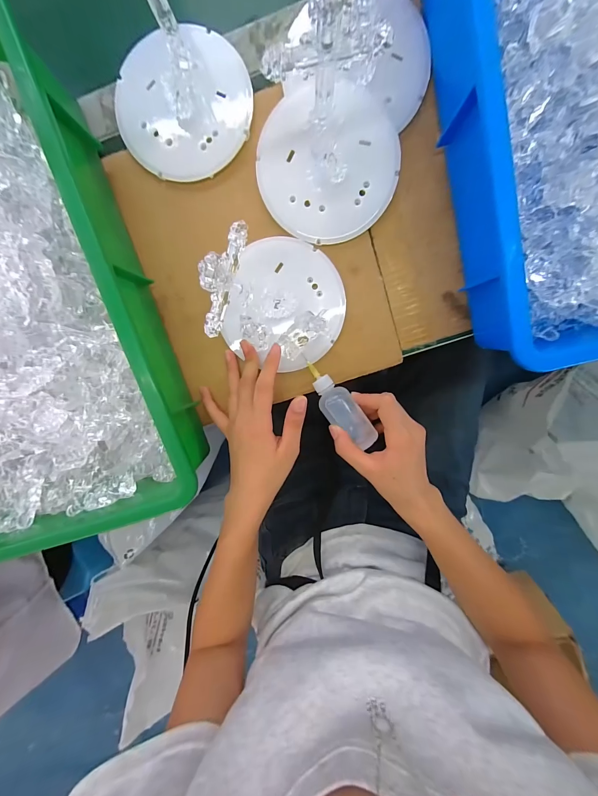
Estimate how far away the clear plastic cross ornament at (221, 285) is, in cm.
24.8
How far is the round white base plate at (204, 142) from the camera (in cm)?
28.1
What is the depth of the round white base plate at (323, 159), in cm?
28.2
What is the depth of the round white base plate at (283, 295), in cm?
30.3
